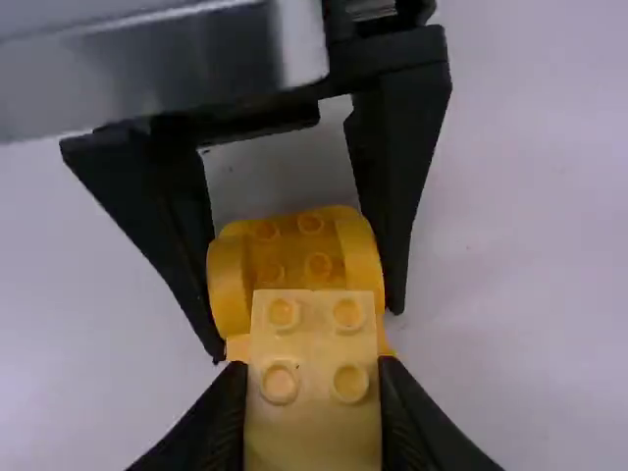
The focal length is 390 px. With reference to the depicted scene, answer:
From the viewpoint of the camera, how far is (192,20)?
0.174 ft

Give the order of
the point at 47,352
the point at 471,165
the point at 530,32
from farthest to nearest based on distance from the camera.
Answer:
the point at 530,32
the point at 471,165
the point at 47,352

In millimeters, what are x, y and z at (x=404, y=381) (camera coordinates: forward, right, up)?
(77, 18, -28)

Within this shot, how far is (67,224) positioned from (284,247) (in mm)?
108

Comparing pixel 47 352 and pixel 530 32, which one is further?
pixel 530 32

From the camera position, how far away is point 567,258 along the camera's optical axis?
149 millimetres

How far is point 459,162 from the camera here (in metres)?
0.169

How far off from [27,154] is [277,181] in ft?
0.403

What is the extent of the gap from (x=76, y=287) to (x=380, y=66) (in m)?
0.142

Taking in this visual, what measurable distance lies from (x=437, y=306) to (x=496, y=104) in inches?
4.09

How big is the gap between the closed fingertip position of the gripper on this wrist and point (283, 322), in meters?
0.017

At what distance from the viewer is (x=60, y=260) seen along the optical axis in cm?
15.9

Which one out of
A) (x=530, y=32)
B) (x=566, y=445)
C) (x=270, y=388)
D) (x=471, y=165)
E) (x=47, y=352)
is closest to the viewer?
(x=270, y=388)

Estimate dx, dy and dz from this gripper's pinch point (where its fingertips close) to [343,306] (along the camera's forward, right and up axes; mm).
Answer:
(7, 7, 17)

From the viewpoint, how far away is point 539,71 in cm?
18.7

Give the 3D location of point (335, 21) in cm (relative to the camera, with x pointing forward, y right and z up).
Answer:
(9.2, 0.5, 5.3)

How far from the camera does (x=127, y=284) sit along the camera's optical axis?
15.4 cm

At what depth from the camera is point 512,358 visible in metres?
0.135

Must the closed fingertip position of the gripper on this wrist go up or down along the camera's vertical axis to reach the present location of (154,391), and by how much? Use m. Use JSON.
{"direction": "down", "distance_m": 0.019}

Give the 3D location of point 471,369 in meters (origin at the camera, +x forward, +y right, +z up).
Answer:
(0.135, 0.055, -0.046)

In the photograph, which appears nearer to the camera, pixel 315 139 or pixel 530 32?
pixel 315 139

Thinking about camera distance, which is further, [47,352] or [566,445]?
[47,352]

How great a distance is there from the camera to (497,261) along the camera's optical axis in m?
0.150

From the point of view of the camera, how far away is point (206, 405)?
0.069 m

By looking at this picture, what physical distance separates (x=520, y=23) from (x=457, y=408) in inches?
7.71

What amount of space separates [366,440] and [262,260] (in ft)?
0.194

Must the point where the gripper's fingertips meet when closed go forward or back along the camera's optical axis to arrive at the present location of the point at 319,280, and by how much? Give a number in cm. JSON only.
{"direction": "forward", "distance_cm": 2.7}
